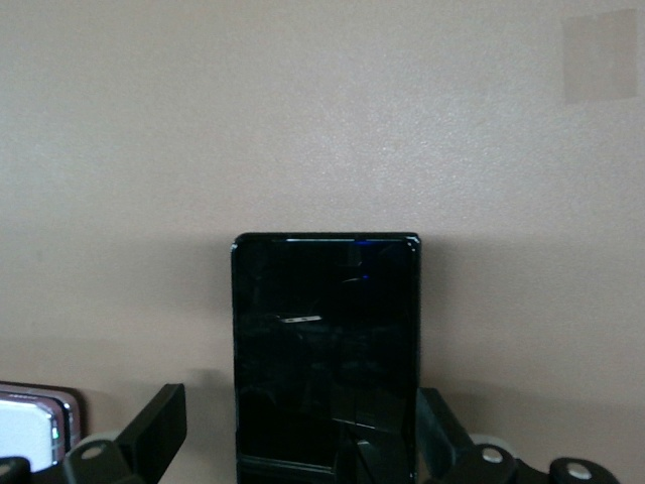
Q: If the longer black slab phone @ (326, 353) and the small white-lavender phone @ (35, 427) were packed in a box in reverse order from how the photo shows them, which side would the small white-lavender phone @ (35, 427) be on, right or left?
A: right
Q: If the camera swivels sideways, in which direction, right or left, does the small white-lavender phone @ (35, 427) get centred before it is lost?
A: left
Q: Rejecting the object shown higher in the frame, which of the small white-lavender phone @ (35, 427) or the longer black slab phone @ (326, 353) would be chosen?
A: the small white-lavender phone
